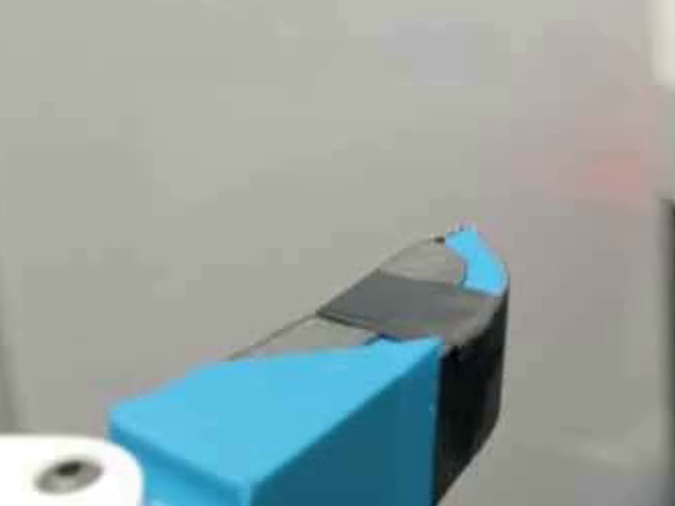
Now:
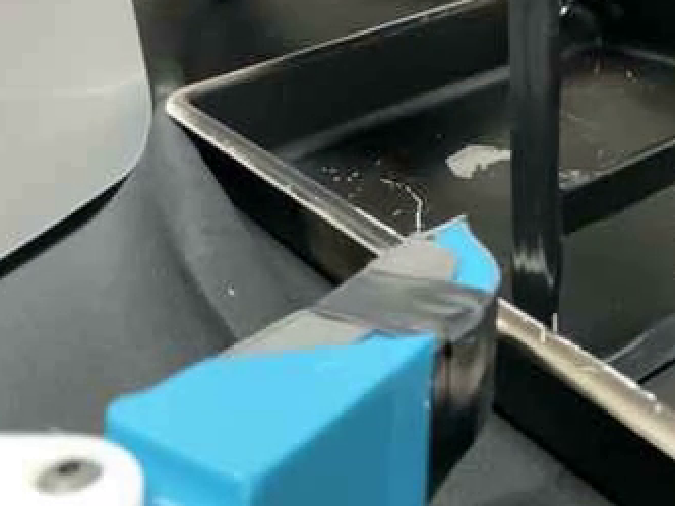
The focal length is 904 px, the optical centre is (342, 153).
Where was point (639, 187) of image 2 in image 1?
out of view
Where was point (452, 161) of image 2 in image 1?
out of view
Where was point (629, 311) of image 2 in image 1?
out of view
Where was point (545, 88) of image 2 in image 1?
out of view
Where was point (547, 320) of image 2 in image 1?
out of view
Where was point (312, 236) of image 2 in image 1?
out of view
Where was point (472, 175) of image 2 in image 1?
out of view
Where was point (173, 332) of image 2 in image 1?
out of view
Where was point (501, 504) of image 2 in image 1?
out of view
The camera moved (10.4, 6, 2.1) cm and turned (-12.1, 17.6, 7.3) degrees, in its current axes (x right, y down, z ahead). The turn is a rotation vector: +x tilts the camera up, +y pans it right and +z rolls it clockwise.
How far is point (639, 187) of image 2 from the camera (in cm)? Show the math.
Match in image 1: out of view, so can't triangulate
Estimated depth ~ 24.5 cm
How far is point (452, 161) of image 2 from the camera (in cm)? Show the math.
Match in image 1: out of view, so can't triangulate
Estimated depth ~ 39.8 cm
